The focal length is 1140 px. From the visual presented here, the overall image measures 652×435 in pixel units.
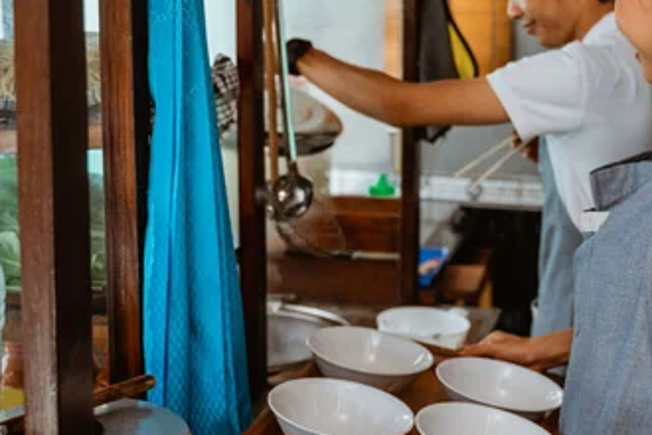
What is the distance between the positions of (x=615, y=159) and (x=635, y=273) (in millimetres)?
962

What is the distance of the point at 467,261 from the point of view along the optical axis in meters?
4.48

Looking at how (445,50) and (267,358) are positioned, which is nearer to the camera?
(267,358)

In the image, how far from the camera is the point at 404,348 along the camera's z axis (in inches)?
82.6

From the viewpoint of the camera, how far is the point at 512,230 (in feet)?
15.9

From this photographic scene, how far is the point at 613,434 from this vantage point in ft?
5.32

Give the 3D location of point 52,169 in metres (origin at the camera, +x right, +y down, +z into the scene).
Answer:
(-0.27, -0.05, 1.13)

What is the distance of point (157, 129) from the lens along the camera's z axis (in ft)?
5.85

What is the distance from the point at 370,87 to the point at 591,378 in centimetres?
112

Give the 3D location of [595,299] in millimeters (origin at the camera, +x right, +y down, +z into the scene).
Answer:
(393, 120, 1645)

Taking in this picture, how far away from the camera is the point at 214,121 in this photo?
1840 mm

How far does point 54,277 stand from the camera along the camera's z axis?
1160 millimetres

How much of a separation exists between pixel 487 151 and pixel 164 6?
10.8 feet

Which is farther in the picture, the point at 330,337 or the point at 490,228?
the point at 490,228

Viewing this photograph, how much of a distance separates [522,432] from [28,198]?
941 millimetres

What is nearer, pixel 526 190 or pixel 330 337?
pixel 330 337

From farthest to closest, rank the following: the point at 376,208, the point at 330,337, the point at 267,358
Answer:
the point at 376,208 → the point at 267,358 → the point at 330,337

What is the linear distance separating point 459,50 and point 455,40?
1.5 inches

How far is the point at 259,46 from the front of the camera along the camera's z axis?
86.0 inches

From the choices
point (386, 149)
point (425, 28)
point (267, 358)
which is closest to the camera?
point (267, 358)

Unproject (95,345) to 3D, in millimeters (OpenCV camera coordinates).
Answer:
(-414, 229, 2089)

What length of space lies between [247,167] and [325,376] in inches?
17.9

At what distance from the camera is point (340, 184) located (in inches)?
172
